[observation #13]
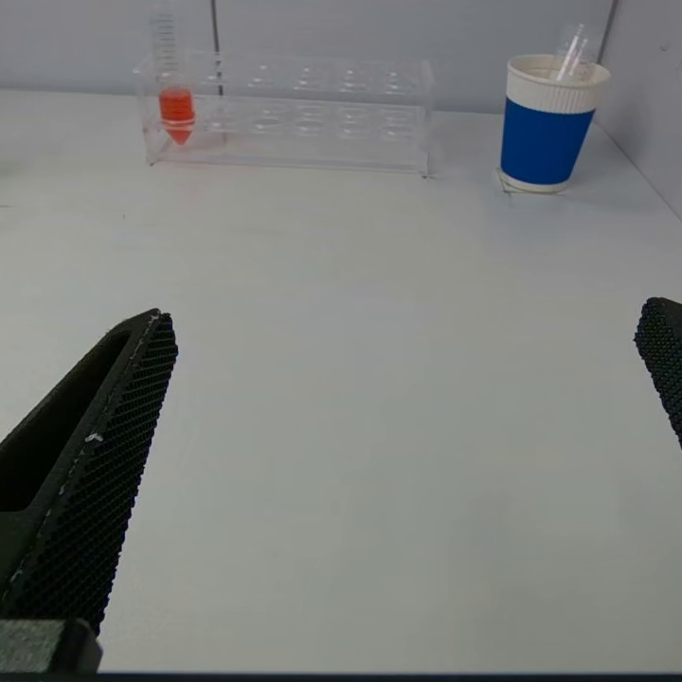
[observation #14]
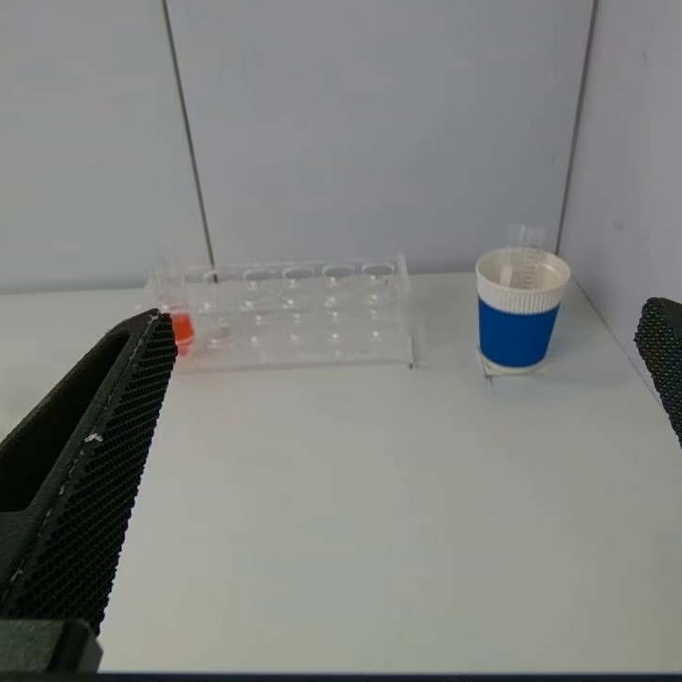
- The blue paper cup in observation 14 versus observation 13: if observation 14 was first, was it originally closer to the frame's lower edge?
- Yes.
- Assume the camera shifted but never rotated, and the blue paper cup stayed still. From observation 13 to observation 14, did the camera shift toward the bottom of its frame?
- No.
